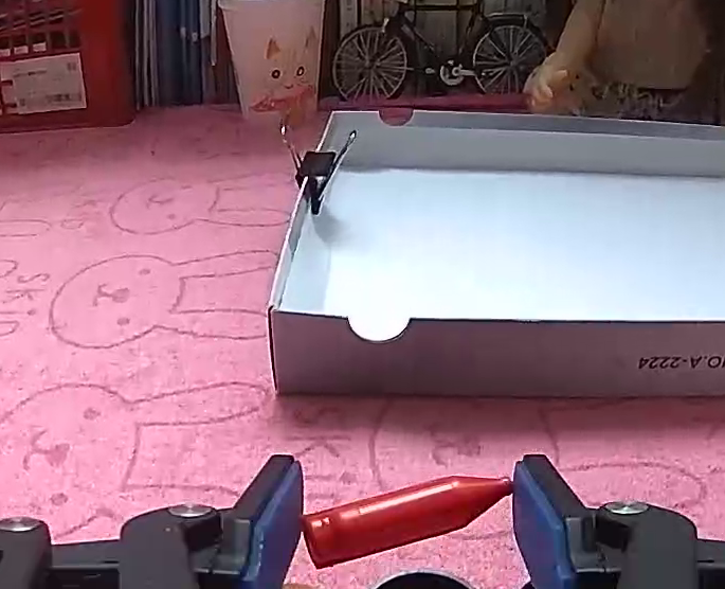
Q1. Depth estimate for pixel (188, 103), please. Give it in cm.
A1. About 60.2 cm.

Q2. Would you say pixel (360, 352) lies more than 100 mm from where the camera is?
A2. Yes.

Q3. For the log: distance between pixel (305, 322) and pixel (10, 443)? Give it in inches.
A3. Around 4.6 in.

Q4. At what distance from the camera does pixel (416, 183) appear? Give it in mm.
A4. The camera is 452 mm from pixel (416, 183).

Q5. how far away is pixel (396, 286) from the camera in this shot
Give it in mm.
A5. It's roughly 347 mm from the lens.

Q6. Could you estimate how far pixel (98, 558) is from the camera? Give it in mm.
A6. Maybe 99 mm.

